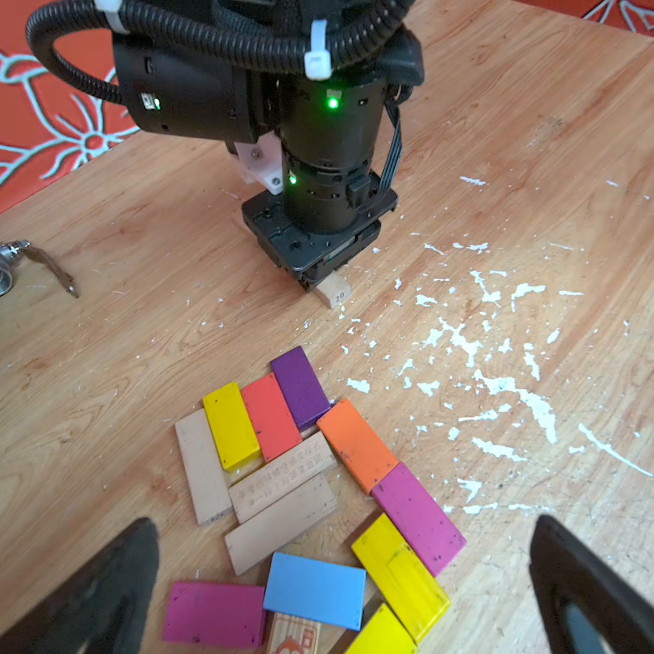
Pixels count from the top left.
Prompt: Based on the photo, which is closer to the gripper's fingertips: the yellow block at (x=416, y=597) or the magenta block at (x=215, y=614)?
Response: yellow block

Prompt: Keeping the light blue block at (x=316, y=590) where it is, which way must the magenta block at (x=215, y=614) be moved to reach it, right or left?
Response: right

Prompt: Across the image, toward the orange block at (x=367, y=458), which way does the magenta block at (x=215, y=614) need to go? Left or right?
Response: right

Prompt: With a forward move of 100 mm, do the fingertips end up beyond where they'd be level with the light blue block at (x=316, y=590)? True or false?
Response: true

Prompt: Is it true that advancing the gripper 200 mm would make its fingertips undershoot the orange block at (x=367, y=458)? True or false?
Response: false

